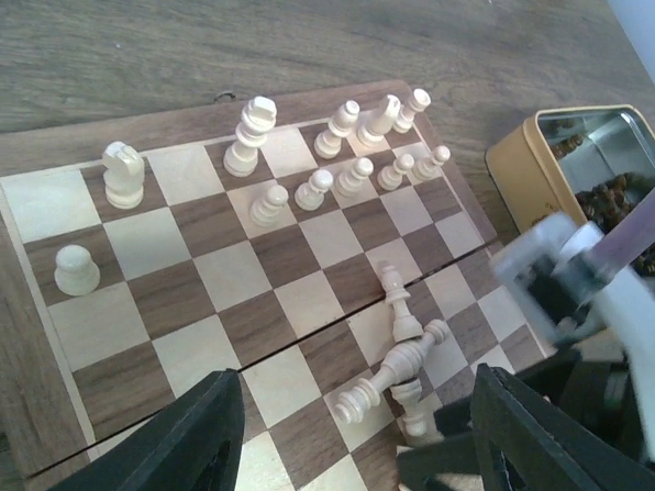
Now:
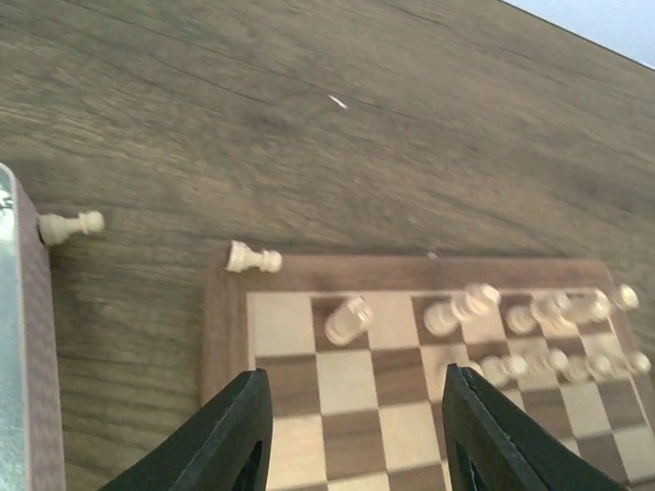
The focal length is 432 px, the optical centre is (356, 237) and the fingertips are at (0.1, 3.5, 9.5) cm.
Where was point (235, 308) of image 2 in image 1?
out of view
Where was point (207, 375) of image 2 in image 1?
out of view
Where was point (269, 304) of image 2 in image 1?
[28, 186]
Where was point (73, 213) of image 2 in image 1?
out of view
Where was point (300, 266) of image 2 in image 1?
[56, 139]
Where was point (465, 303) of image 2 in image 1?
[246, 125]
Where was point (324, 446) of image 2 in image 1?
[138, 308]
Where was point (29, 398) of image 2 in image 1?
out of view
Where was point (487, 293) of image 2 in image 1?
[261, 105]
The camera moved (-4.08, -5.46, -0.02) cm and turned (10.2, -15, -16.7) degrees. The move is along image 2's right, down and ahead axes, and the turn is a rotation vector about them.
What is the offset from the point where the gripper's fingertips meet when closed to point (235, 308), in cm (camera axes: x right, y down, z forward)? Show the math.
Match in image 1: out of view, so can't triangulate
Depth ≈ 21.8 cm
Right of the camera = (x - centre x) * depth / focal length = (235 - 356) * 21.8 / 432 = -6.1 cm
Down from the camera = (y - centre y) * depth / focal length = (308 - 237) * 21.8 / 432 = 3.6 cm
From the fingertips = (right, down, depth) - fingertips = (-6.1, 3.6, 21.8) - (0.1, 3.5, 9.5) = (-6.2, 0.1, 12.3) cm
Between the fingers? no
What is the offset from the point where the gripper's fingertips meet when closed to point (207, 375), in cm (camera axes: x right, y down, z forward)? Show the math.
Match in image 1: out of view, so can't triangulate
Depth ≈ 20.1 cm
Right of the camera = (x - centre x) * depth / focal length = (207 - 356) * 20.1 / 432 = -6.9 cm
Down from the camera = (y - centre y) * depth / focal length = (375 - 237) * 20.1 / 432 = 6.4 cm
From the fingertips = (right, down, depth) - fingertips = (-6.9, 6.4, 20.1) - (0.1, 3.5, 9.5) = (-7.0, 2.9, 10.6) cm
Between the fingers? no
